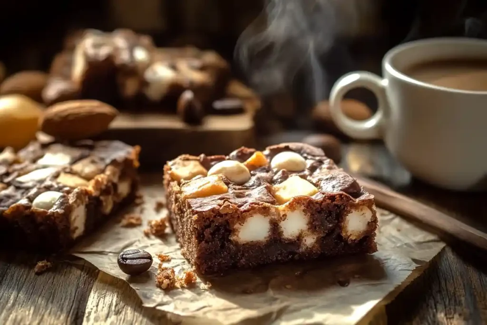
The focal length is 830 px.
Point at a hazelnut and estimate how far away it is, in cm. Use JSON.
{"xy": [231, 171], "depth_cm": 27.4}
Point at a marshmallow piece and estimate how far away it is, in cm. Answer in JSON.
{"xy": [293, 189], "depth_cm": 26.8}
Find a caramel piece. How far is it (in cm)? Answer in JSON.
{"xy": [204, 187], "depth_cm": 26.7}
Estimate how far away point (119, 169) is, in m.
0.299
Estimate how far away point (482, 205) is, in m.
0.301
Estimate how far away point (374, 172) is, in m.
0.326
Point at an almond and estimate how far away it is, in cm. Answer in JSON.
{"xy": [77, 119], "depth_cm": 30.5}
